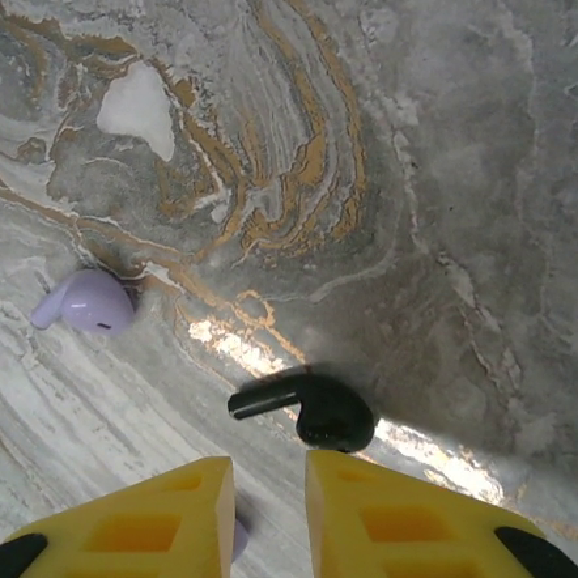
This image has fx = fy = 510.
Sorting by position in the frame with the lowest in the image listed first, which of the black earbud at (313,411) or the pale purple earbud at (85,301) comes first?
the black earbud
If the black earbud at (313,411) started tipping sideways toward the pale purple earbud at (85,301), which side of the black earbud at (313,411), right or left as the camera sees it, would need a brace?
left
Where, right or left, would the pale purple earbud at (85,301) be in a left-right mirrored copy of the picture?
right
